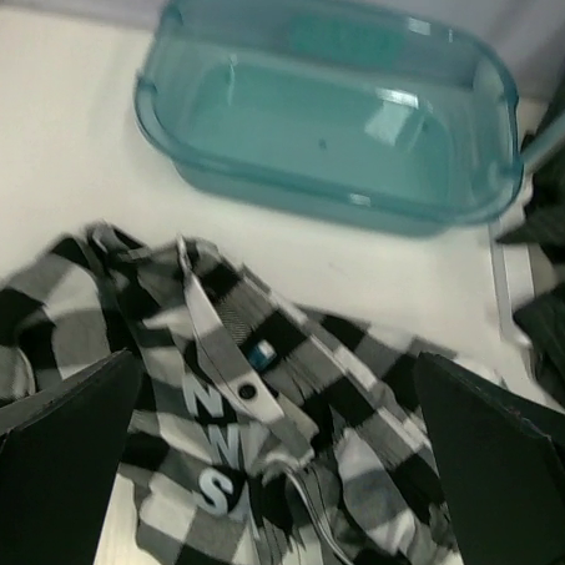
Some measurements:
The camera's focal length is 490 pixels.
- As the frame is displayed, does the teal container at column 165, row 114 sit down or up from the black-and-white check shirt at column 258, row 412?
= up
- How should the gripper move sideways to get away from the teal container at column 165, row 114: to the left or to the right?
= right
- would the black-and-white check shirt at column 258, row 412 travel farther from the camera or closer to it on its way to the teal container at column 165, row 114?
= farther
- Given that the black-and-white check shirt at column 258, row 412 won't move, must the teal container at column 165, row 114 go left or right to reach it?
= right
